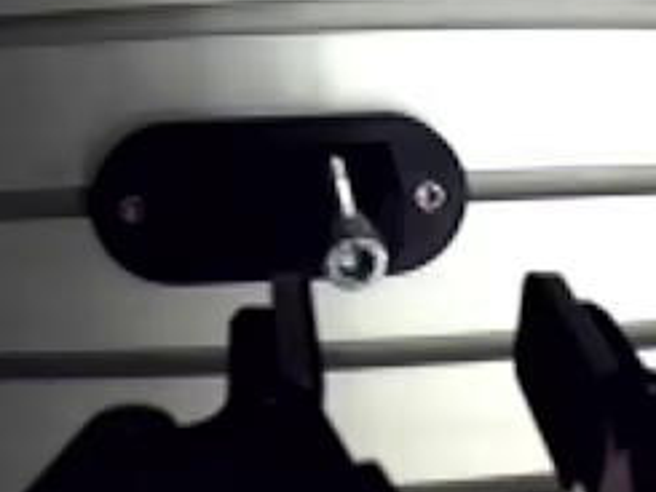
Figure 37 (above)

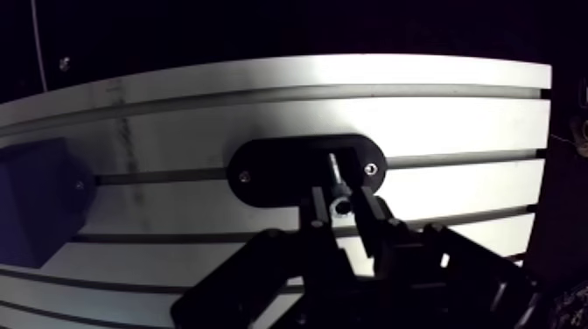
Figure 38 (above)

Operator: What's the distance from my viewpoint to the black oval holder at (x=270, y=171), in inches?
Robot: It's roughly 8.5 inches from the lens.
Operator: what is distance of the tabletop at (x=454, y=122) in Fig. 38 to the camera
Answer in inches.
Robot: The tabletop at (x=454, y=122) in Fig. 38 sits about 8.4 inches away.
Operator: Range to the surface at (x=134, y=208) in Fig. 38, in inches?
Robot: Around 9.3 inches.
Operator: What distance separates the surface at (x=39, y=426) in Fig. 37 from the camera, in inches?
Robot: The camera is 12.0 inches from the surface at (x=39, y=426) in Fig. 37.
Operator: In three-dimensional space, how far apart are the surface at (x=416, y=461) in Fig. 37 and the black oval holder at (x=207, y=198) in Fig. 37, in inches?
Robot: It comes to 4.2 inches.
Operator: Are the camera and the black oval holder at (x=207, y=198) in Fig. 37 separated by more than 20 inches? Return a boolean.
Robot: false
